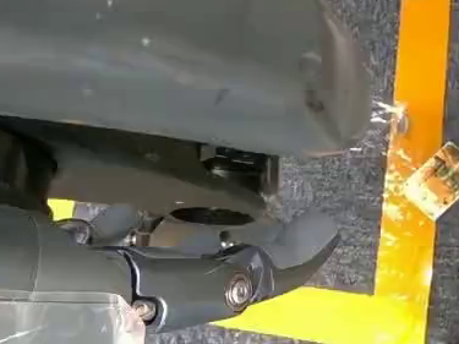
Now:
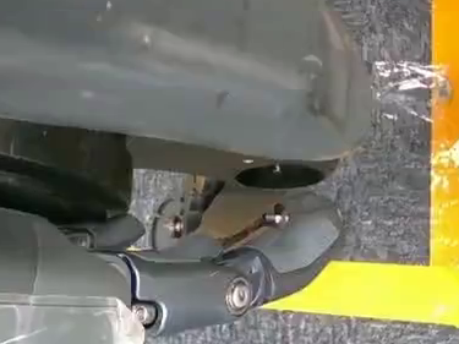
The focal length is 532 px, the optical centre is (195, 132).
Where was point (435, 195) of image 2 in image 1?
[384, 227]
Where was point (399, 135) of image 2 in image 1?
[356, 166]
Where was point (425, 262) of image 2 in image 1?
[369, 292]
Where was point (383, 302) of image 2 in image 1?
[326, 328]
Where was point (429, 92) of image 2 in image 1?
[387, 126]
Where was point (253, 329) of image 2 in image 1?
out of view
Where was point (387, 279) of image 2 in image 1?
[332, 305]
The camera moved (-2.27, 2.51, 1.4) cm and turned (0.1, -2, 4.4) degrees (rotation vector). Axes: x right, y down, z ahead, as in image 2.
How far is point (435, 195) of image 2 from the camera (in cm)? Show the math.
Match in image 1: (384, 227)
Lens distortion: small
Without the rotation = (384, 227) rotated by (-0.1, 2, -4.4) degrees = (412, 214)
Disparity in x = 412 - 435 = -23 px
Pixels from centre = 412 - 195 = 217 px
Depth = (focal length · move right - pixels from centre · move ahead) / disparity = (532 · (-2.27) - 217 · 1.4) / (-23) = (-1207.64 - 303.8) / (-23) = -1511.44 / (-23) = 65.7 cm
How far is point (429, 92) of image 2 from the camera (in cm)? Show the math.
Match in image 1: (387, 126)
Lens distortion: small
Without the rotation = (387, 126) rotated by (-0.1, 2, -4.4) degrees = (407, 111)
Disparity in x = 407 - 429 = -22 px
Pixels from centre = 407 - 195 = 212 px
Depth = (focal length · move right - pixels from centre · move ahead) / disparity = (532 · (-2.27) - 212 · 1.4) / (-22) = (-1207.64 - 296.8) / (-22) = -1504.44 / (-22) = 68.4 cm
